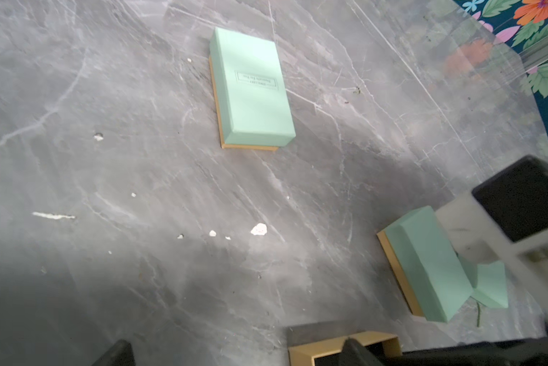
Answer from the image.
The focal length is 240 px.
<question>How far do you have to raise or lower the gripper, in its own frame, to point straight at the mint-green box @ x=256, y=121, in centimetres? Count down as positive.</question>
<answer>-7</answer>
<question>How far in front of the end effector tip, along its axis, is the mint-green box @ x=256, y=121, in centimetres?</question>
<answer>11</answer>
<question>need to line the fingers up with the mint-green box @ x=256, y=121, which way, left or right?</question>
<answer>right</answer>
